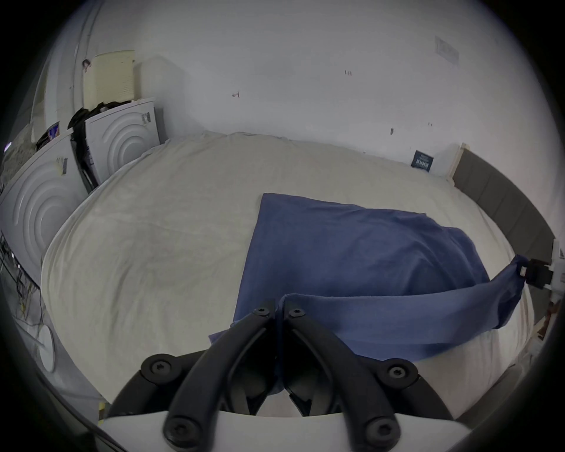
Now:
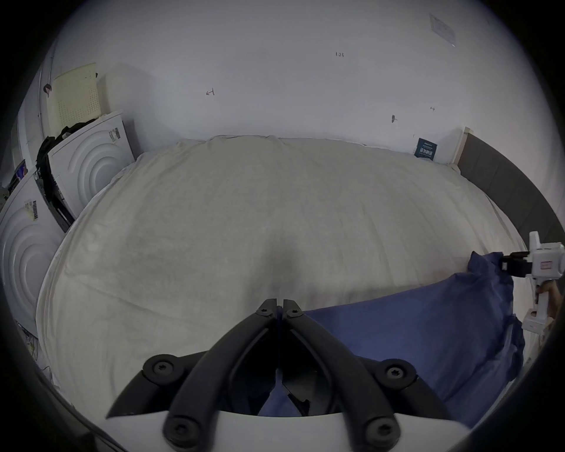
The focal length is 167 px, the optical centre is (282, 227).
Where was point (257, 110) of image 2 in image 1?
[274, 114]
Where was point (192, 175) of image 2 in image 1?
[216, 157]
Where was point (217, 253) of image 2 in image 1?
[233, 201]
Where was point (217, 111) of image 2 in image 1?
[239, 111]
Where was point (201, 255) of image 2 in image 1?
[222, 201]
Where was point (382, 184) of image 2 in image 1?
[367, 178]
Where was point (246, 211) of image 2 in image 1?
[257, 181]
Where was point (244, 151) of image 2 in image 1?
[259, 145]
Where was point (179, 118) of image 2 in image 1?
[205, 113]
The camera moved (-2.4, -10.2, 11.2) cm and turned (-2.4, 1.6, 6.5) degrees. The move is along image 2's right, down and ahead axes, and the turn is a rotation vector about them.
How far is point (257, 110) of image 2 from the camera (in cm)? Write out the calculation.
Same point in image 1: (274, 114)
Lens distortion: too large to triangulate
Depth by eye ≈ 71.5 cm
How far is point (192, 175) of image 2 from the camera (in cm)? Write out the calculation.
Same point in image 1: (216, 157)
Lens distortion: too large to triangulate
Depth by eye ≈ 43.8 cm
